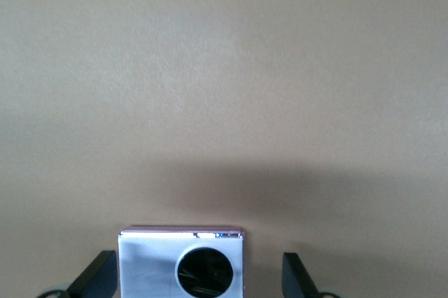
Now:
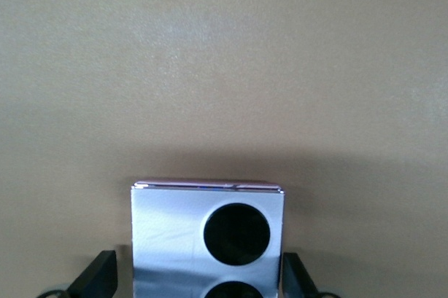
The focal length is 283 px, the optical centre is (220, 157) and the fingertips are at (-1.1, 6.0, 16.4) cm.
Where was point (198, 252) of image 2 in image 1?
[174, 288]
